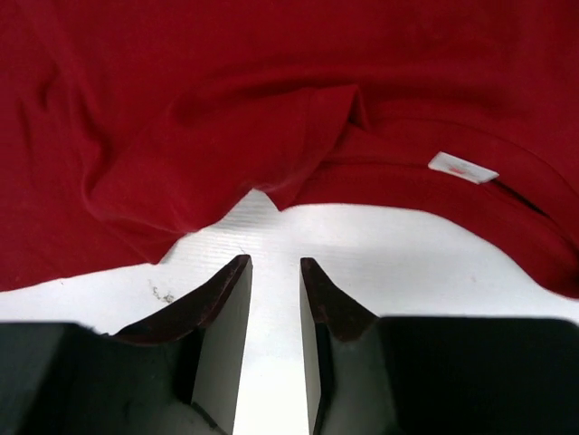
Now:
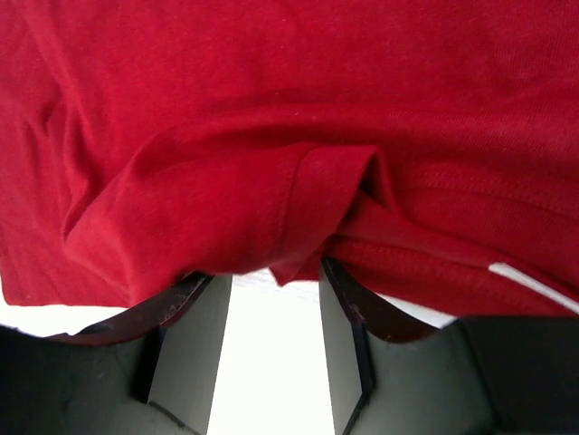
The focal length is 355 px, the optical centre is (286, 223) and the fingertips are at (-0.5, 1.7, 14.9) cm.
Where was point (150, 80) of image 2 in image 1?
[154, 55]
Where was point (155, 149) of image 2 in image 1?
[183, 104]
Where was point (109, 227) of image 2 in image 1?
[161, 166]
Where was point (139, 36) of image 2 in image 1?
[143, 17]
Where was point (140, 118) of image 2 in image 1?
[145, 88]
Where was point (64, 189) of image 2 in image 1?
[73, 157]
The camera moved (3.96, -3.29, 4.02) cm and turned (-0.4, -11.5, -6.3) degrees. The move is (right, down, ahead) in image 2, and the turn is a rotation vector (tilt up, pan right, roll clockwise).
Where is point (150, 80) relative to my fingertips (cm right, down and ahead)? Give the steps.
Match in image 1: (154, 55)
Lens distortion: small
Without the rotation = (154, 55) rotated by (0.4, 11.5, 6.3) degrees = (248, 51)
Shift in x = 248 - 150 = 98 px
Pixels from centre = 248 - 286 = -38 px
Depth = (focal length * move right - pixels from centre * move ahead) / shift = (355 * 3.96 - (-38) * 4.02) / 98 = (1405.8 - (-152.76)) / 98 = 1558.56 / 98 = 15.9 cm
Right of the camera = (x - centre x) * depth / focal length = (150 - 286) * 15.9 / 355 = -6.1 cm
Down from the camera = (y - centre y) * depth / focal length = (80 - 223) * 15.9 / 355 = -6.4 cm
From the fingertips = (right, down, depth) - fingertips = (-6.1, -6.4, 15.9) - (-0.5, 1.7, 14.9) = (-5.6, -8.1, 1.0) cm
Would closing now pinch that exact spot? no
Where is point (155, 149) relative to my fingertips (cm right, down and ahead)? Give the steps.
Match in image 1: (183, 104)
Lens distortion: small
Without the rotation = (183, 104) rotated by (0.4, 11.5, 6.3) degrees = (270, 99)
Shift in x = 270 - 155 = 115 px
Pixels from centre = 270 - 286 = -16 px
Depth = (focal length * move right - pixels from centre * move ahead) / shift = (355 * 3.96 - (-16) * 4.02) / 115 = (1405.8 - (-64.32)) / 115 = 1470.12 / 115 = 12.8 cm
Right of the camera = (x - centre x) * depth / focal length = (155 - 286) * 12.8 / 355 = -4.7 cm
Down from the camera = (y - centre y) * depth / focal length = (149 - 223) * 12.8 / 355 = -2.7 cm
From the fingertips = (right, down, depth) - fingertips = (-4.7, -2.7, 12.8) - (-0.5, 1.7, 14.9) = (-4.2, -4.4, -2.1) cm
Would closing now pinch that exact spot? no
